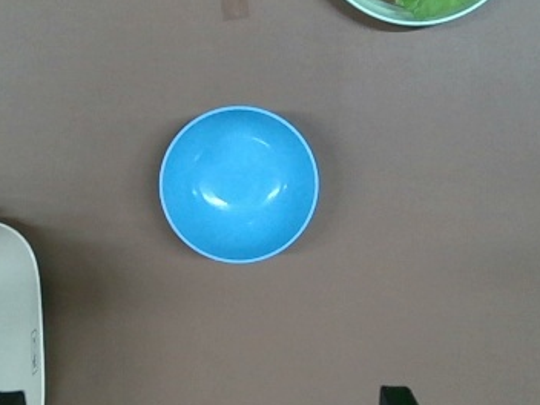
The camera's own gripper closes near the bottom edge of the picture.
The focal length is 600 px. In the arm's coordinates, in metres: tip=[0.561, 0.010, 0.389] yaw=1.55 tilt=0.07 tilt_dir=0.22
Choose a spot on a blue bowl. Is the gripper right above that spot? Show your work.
Blue bowl: at (237, 184)
Going straight down, the gripper lands at: (226, 177)
Offset right in the picture ≈ 0.010 m
Offset up in the picture ≈ -0.007 m
Picture right, in the arm's axes = (cos(yaw), sin(yaw)) = (cos(1.55), sin(1.55)) = (0.021, 1.000)
Picture up, in the arm's axes = (-sin(yaw), cos(yaw)) = (-1.000, 0.021)
Move = offset right × picture right + offset up × picture up = 0.010 × (0.021, 1.000) + (-0.007) × (-1.000, 0.021) = (0.007, 0.010) m
Target = tip + move = (0.561, 0.010) + (0.007, 0.010) = (0.568, 0.020) m
Distance to move = √(0.007² + 0.010²) = 0.012 m
Lined up (within 0.02 m)? 0.012 < 0.02, so yes
